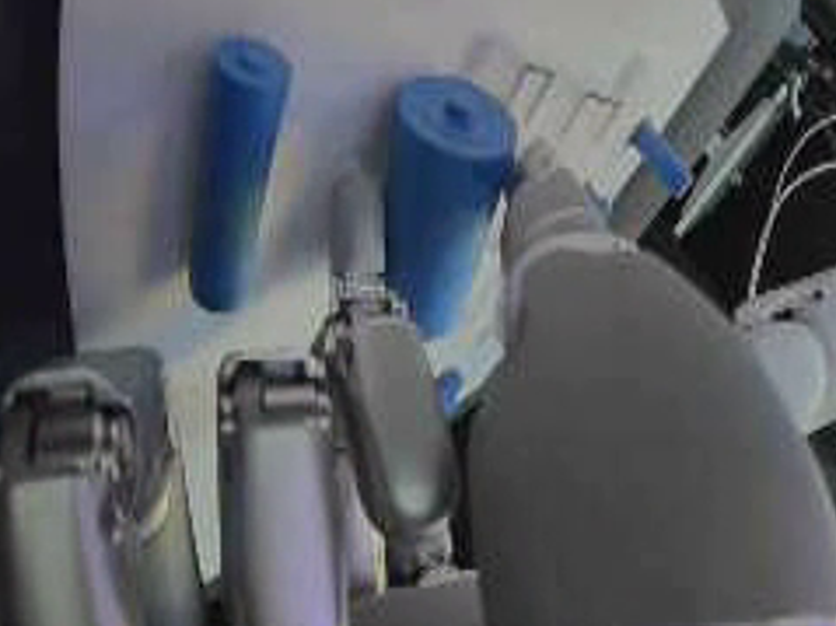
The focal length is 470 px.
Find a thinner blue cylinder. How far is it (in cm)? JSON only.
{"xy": [232, 169], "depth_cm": 7.8}
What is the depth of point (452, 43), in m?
0.118
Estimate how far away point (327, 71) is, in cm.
9.6
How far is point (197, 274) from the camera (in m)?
0.093
